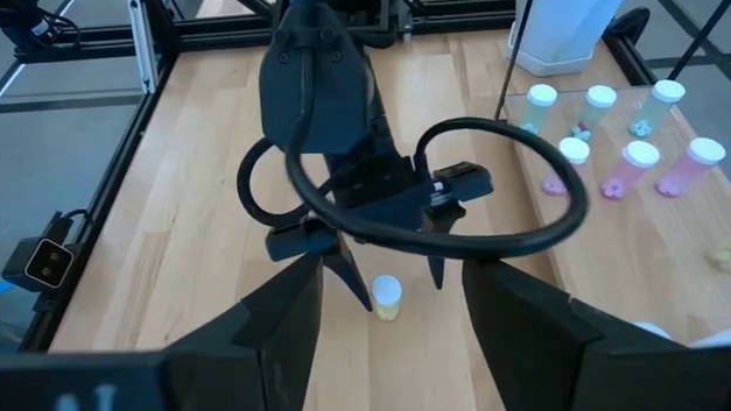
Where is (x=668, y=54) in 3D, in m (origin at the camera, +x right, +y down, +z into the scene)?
(1.464, -0.731, 1.793)

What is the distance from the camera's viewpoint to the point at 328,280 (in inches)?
15.96

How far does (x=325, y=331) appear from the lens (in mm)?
376

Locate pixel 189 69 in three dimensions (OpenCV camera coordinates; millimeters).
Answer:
(-304, -236, 643)

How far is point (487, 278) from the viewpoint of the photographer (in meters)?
0.093

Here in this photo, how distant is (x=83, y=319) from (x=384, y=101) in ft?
1.506

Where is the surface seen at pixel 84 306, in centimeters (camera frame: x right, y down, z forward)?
(-30.9, 11.2, 41.2)

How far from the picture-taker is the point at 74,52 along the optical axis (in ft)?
2.217

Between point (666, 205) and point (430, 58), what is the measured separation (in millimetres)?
384

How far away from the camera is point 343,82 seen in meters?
0.194

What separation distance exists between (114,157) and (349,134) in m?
0.483

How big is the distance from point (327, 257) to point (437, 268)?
97mm

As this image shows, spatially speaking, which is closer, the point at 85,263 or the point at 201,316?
the point at 201,316

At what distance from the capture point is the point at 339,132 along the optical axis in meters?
0.200

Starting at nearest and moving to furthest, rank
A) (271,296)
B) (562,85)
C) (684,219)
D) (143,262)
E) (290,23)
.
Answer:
(271,296), (290,23), (684,219), (143,262), (562,85)

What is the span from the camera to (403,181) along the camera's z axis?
9.23 inches

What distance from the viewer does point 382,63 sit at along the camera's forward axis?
606 mm

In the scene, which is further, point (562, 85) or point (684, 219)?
point (562, 85)

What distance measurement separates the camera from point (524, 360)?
0.079 meters

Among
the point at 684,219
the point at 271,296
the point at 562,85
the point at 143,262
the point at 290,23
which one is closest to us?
the point at 271,296

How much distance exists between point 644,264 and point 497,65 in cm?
36.6

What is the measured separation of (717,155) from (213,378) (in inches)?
17.14

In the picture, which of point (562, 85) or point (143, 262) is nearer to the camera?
point (143, 262)
